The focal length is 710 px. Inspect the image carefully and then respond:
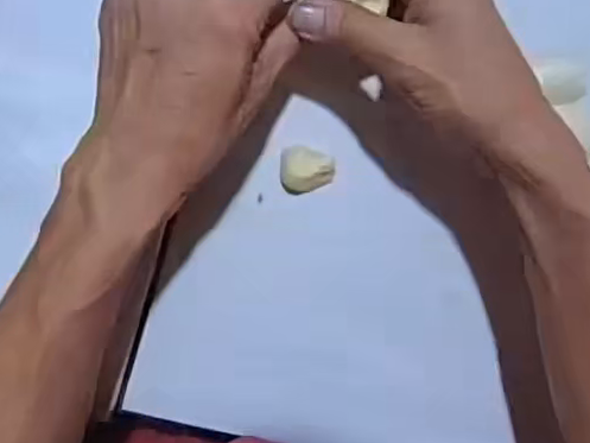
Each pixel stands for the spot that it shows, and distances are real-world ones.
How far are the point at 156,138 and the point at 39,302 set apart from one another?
87mm

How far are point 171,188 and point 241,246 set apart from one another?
0.163 metres

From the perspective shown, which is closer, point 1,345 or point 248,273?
point 1,345

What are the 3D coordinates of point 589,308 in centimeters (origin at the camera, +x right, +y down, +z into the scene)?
(13.9, 4.0, 33.6)

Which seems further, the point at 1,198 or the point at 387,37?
the point at 1,198

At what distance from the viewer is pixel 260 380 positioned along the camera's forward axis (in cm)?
47.4

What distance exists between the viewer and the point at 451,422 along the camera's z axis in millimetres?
457

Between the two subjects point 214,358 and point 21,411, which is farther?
point 214,358

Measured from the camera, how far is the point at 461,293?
452 mm

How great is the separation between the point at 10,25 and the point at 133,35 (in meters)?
0.135

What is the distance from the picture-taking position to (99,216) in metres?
0.308

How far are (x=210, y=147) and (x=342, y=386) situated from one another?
224 mm

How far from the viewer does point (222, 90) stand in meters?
0.302

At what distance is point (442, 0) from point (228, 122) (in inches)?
4.40

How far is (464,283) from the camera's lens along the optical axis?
1.474 ft

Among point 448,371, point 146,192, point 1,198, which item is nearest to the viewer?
point 146,192

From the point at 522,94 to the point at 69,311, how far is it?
22.4 centimetres

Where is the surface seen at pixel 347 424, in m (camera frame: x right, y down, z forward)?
(0.034, 0.131, 0.472)

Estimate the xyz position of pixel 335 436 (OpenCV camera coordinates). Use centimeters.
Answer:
(2.6, 13.8, 47.1)

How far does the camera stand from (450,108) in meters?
0.315

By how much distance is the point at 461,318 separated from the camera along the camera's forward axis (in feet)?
1.489

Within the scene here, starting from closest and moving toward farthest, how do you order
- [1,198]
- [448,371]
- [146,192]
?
[146,192] < [1,198] < [448,371]

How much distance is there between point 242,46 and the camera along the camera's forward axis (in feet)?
0.972
